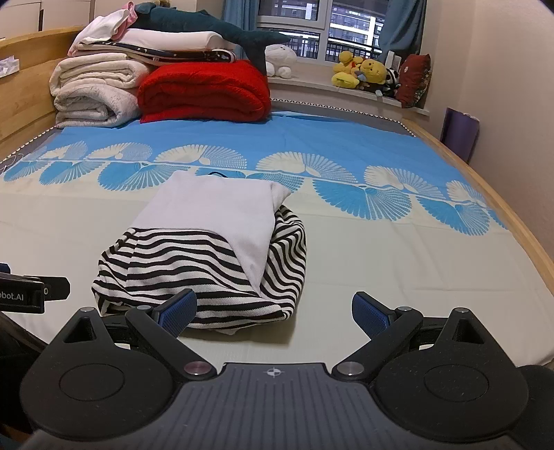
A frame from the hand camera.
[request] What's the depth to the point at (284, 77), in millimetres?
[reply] 1312 millimetres.
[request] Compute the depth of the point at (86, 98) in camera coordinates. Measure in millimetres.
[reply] 848 millimetres.
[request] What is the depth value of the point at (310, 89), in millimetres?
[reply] 1312 millimetres.
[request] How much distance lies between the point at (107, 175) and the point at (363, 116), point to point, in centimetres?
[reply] 128.2 centimetres.
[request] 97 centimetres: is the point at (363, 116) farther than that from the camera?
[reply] Yes.
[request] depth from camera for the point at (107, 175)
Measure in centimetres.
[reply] 58.5 centimetres.
